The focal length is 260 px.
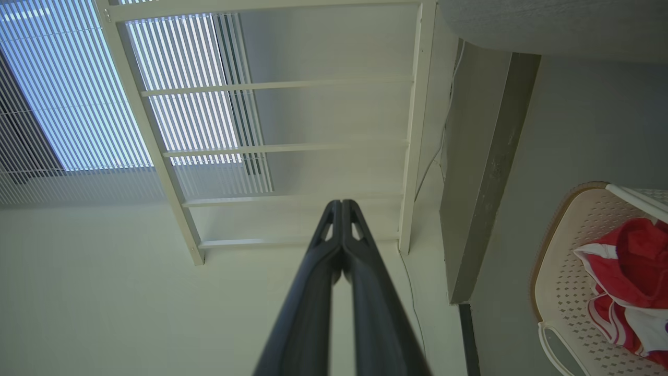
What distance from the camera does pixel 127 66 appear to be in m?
0.728

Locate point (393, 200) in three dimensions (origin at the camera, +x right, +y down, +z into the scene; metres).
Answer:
(0.258, 0.057, 1.094)

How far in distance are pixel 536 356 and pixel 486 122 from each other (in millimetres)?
614

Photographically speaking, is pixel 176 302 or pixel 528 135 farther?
pixel 176 302

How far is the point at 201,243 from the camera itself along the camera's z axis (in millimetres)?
1088

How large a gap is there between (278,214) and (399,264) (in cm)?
54.5

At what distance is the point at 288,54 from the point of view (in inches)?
35.82

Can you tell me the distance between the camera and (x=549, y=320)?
1.434 feet

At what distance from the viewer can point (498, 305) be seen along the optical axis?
2.592 ft

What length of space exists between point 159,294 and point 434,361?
1.132 metres

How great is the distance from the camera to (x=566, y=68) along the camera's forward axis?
486 millimetres

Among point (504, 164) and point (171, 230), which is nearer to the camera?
point (504, 164)

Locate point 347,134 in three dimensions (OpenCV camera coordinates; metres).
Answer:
(0.060, -0.219, 1.056)

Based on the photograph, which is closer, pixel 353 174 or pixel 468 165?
pixel 468 165

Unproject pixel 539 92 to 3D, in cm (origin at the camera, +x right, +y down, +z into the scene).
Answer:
(46.4, -21.5, 55.9)

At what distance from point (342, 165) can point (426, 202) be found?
1.316 feet

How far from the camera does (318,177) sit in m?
1.121

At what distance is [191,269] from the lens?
1.093 meters

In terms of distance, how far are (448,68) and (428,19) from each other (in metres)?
0.193

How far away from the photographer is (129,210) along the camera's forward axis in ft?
3.876

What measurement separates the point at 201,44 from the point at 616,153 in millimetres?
1048
